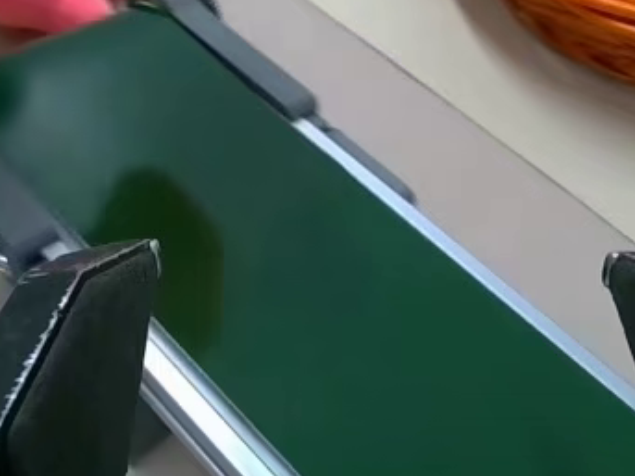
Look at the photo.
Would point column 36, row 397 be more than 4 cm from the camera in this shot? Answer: yes
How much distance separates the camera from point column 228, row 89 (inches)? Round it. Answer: Maybe 10 in.
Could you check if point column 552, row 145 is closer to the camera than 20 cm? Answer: no
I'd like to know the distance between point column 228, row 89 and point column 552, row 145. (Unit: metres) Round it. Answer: They're about 0.17 m apart.
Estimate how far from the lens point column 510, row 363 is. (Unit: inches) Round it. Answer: Point column 510, row 363 sits about 8 in away.
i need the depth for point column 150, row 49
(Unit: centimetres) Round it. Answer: Somewhere near 26 cm.
